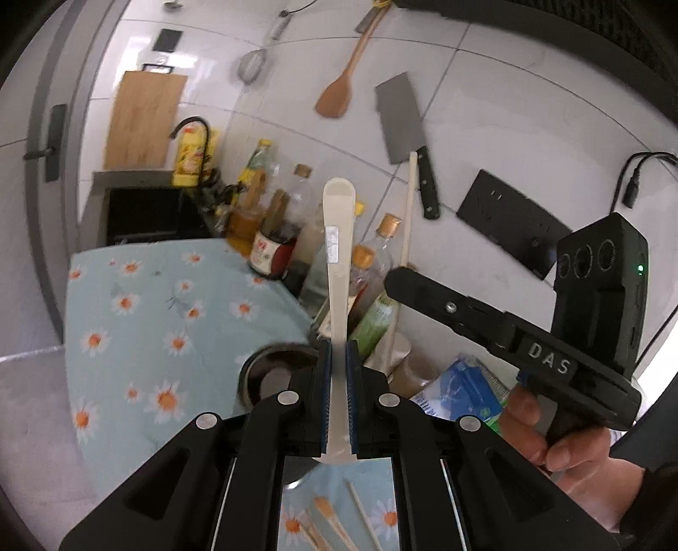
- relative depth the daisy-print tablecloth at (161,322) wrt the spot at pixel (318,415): 28cm.
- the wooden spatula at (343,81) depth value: 46cm.
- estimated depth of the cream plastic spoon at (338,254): 13cm.
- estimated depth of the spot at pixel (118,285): 36cm.
